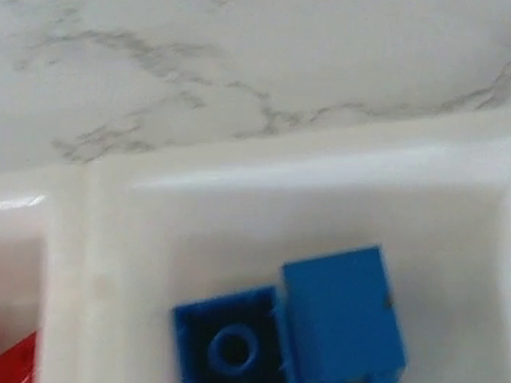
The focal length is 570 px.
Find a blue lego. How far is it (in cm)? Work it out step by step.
Pixel: (233, 337)
Opposite edges: (181, 363), (288, 342)
Apparent size = √((288 - 181)² + (363 - 342)²) = 109 px
True size ≈ 3.1 cm
Depth = focal length × true size / apparent size = 570 × 3.1 / 109 = 16.2 cm
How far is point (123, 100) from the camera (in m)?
0.246
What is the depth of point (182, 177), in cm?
14.2
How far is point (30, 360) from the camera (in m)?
0.189
